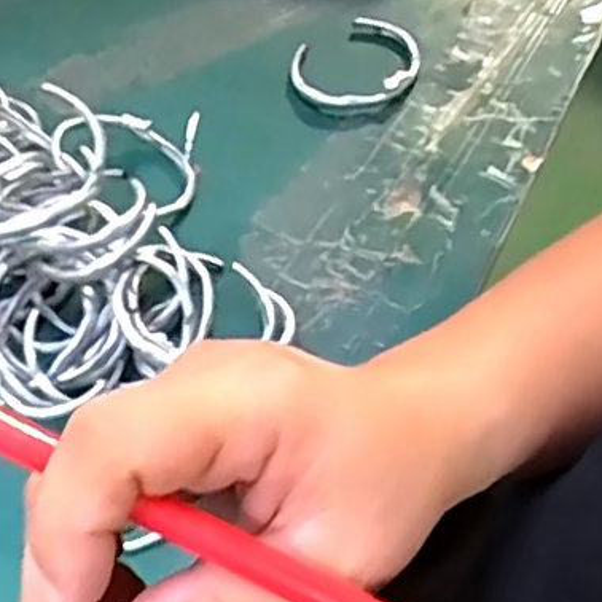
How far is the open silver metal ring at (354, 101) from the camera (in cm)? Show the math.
Opposite edges: (289, 65), (420, 65)
True span ~ 6.6 cm
Apparent span = 420 - 289 = 131 px
Focal length ~ 910 px
Depth = focal length * true span / apparent span = 910 * 6.6 / 131 = 45.8 cm
